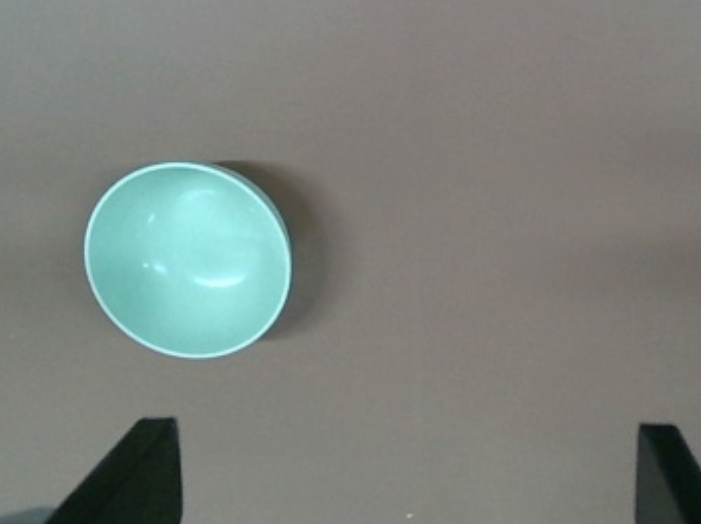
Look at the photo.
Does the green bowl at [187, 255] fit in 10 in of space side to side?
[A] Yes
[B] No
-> [A] Yes
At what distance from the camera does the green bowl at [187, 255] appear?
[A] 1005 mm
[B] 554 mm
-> [B] 554 mm
